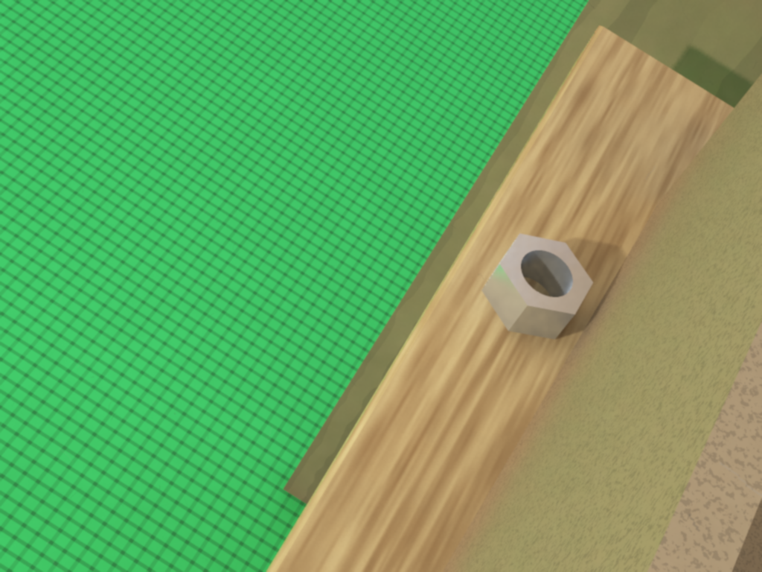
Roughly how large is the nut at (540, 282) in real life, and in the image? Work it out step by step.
True size ~ 4.0 cm
Opposite edges: (509, 330), (566, 244)
Size in pixels = sqrt((566 - 509)**2 + (330 - 244)**2) = 103 px
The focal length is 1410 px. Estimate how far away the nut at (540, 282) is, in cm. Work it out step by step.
Depth = focal length * true size / size in pixels = 1410 * 4.0 / 103 = 54.8 cm
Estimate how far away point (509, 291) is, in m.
0.502
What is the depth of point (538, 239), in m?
0.516
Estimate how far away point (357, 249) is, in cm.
130.8
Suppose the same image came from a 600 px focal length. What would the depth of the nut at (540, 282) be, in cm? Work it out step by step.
Depth = focal length * true size / size in pixels = 600 * 4.0 / 103 = 23.3 cm
